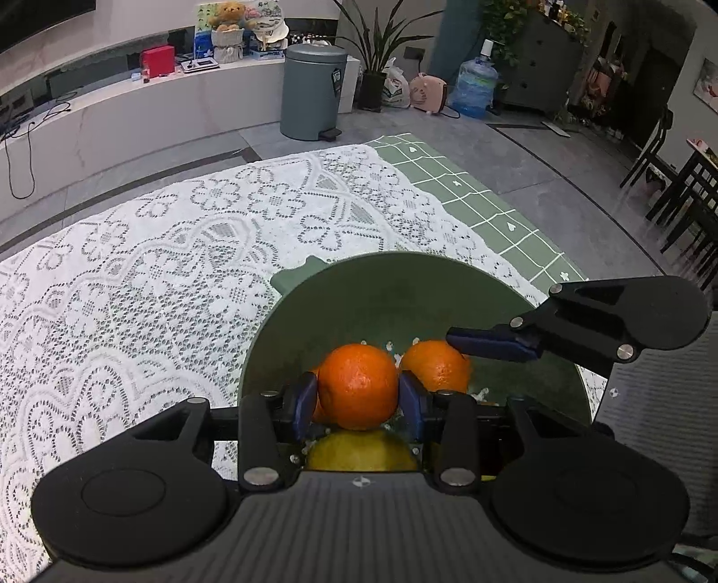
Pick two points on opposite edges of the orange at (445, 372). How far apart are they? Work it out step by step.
Physical size ≈ 4.1 cm
Opposite edges: (411, 346), (467, 389)
Size in pixels = √((467 - 411)² + (389 - 346)²) = 71 px
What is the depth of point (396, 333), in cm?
24.1
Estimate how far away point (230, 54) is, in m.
1.07
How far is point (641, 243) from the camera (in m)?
1.46
